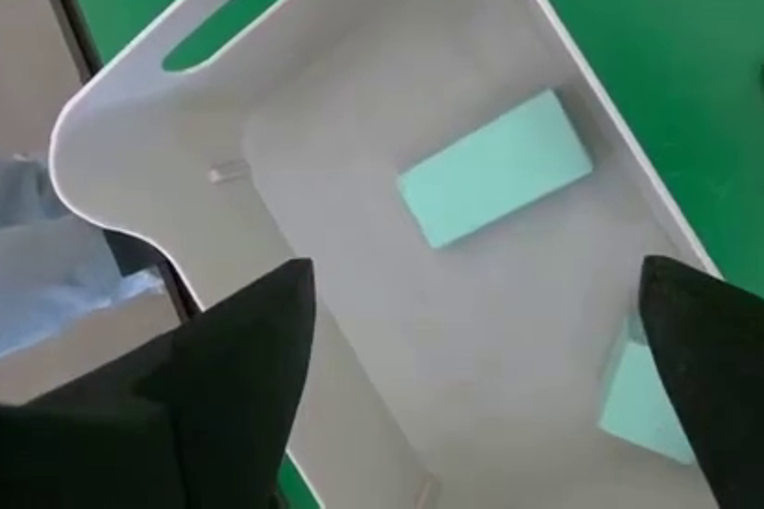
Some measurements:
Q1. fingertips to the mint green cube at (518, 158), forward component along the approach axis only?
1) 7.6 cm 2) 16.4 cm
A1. 1

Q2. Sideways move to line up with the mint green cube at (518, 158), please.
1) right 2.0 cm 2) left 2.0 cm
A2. 1

